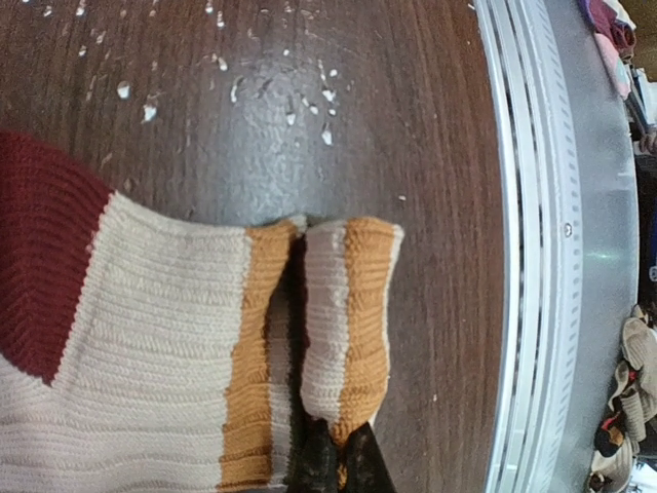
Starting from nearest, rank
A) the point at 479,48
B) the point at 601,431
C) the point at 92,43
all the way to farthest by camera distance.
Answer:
the point at 92,43, the point at 479,48, the point at 601,431

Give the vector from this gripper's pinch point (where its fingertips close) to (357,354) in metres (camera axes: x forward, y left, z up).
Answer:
(-0.015, -0.004, 0.030)

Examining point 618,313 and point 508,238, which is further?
point 618,313

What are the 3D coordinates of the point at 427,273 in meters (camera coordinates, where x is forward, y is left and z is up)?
(0.129, -0.034, -0.006)

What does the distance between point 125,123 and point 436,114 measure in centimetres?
11.5

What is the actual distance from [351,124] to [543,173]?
152 mm

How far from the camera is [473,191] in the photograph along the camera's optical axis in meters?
0.146

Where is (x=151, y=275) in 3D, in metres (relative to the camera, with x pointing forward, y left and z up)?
(0.065, 0.039, -0.004)

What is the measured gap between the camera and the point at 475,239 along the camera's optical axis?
0.148 meters

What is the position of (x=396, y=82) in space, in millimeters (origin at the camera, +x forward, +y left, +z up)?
(119, -23, 66)

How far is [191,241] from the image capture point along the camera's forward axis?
2.69 inches

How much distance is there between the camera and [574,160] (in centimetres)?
22.6

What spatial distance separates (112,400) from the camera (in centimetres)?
6.0

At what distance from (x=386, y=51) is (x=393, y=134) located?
1.36 inches

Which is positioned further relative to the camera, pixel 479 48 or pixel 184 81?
pixel 479 48

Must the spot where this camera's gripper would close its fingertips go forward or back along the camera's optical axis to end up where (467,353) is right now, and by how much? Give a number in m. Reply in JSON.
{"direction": "forward", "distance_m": 0.054}

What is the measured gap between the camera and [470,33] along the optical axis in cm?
15.1

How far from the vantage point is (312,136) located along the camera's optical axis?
0.328 ft

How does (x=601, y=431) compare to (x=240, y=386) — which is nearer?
(x=240, y=386)

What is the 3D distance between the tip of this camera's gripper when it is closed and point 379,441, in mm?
34

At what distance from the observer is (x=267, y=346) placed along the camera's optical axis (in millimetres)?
84

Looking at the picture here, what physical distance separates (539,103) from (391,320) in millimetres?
188

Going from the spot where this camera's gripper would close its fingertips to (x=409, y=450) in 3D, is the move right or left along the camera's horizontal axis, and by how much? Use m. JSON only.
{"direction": "right", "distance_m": 0.029}

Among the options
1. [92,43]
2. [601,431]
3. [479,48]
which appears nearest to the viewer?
[92,43]

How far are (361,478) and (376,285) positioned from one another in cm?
4.4

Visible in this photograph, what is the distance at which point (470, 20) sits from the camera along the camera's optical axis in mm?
152
